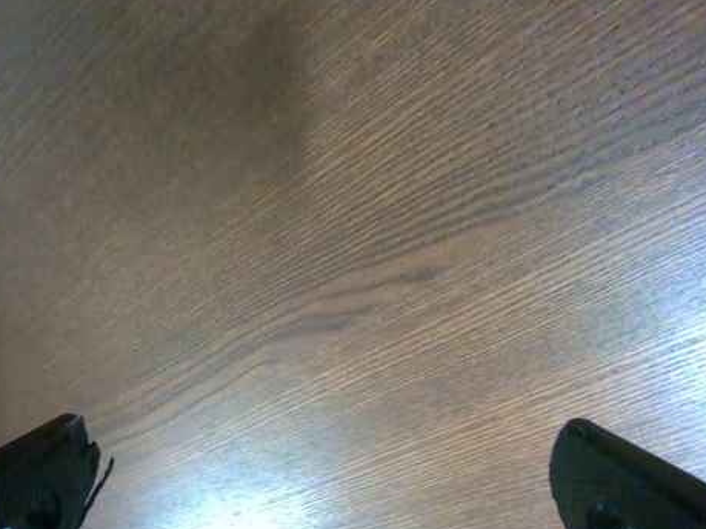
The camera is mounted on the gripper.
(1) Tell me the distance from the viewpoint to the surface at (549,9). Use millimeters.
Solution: roughly 190 mm
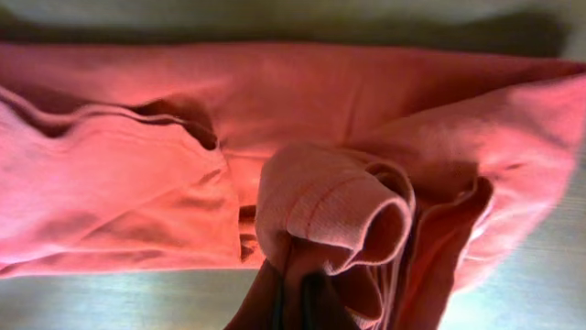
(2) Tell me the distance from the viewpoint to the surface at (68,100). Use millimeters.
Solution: roughly 153 mm
